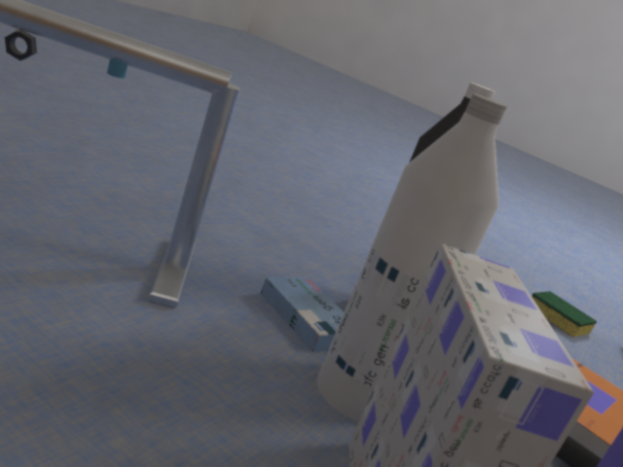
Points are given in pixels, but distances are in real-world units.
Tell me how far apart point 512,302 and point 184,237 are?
39.5 cm

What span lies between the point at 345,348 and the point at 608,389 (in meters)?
0.395

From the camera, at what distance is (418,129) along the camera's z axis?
245.8 cm

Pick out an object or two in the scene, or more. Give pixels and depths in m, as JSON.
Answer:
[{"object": "box", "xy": [304, 309], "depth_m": 0.692}, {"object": "cap", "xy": [117, 68], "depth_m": 0.616}, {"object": "nut", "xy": [13, 50], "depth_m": 0.616}]

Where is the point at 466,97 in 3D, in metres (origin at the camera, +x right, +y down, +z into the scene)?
(0.175, -0.153, 0.691)

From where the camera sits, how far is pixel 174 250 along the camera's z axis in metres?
0.693

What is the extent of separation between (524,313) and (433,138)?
33.9 cm

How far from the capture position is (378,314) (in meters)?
0.545

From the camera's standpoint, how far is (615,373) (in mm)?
892

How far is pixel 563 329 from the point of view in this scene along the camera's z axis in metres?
0.972

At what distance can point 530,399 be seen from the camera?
0.328 m

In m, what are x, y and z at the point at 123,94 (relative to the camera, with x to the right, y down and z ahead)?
(-0.425, -0.313, 1.381)

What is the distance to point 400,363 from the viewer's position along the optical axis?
0.471m

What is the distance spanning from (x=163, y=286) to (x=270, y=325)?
12.5 cm

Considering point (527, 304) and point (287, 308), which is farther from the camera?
point (287, 308)

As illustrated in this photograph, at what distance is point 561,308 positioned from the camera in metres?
0.985
